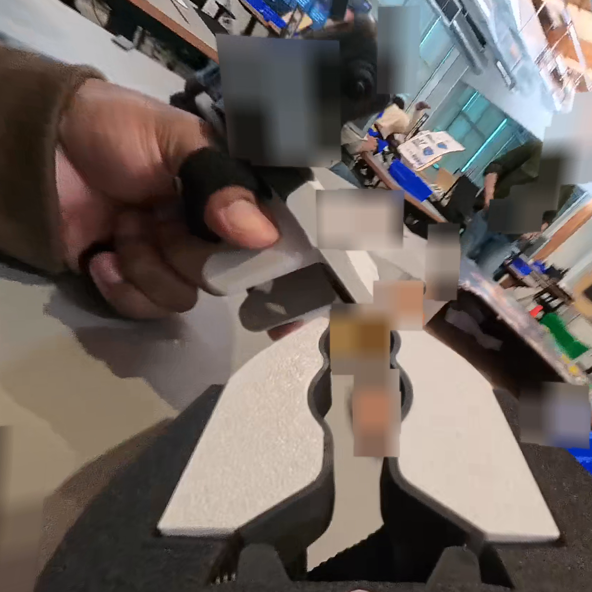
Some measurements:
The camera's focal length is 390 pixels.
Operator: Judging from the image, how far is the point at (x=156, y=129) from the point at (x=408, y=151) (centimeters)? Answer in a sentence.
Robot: In the real scene, the point at (x=156, y=129) and the point at (x=408, y=151) are separated by 319.5cm, point to point.
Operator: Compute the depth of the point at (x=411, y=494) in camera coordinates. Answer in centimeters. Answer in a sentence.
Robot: The point at (x=411, y=494) has a depth from the camera of 6.3cm.
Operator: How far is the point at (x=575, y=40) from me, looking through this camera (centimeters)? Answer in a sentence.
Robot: In this image, the depth of the point at (x=575, y=40) is roughly 463.6cm.
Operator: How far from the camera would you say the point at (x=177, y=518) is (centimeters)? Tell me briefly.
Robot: The depth of the point at (x=177, y=518) is 6.4cm.
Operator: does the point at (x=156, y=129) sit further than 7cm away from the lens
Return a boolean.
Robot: True
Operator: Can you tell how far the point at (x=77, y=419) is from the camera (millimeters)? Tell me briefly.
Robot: The point at (x=77, y=419) lies at roughly 171mm from the camera.
